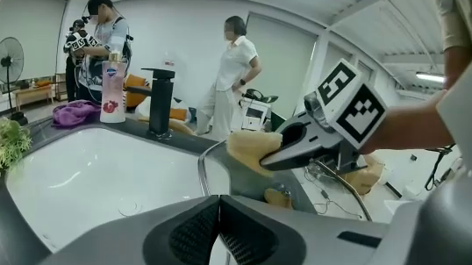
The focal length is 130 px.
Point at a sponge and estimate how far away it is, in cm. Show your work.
Location: (247, 147)
Edges: (226, 142), (268, 153)
Span in the image = √((268 - 226)² + (153 - 142)²) = 43 px
True span ≈ 7.1 cm
Depth = focal length · true span / span in the image = 130 · 7.1 / 43 = 21.5 cm
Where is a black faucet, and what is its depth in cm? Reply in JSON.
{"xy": [160, 93], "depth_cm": 31.1}
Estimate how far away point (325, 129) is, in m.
0.139
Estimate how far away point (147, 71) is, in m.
2.831
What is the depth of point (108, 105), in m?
0.322
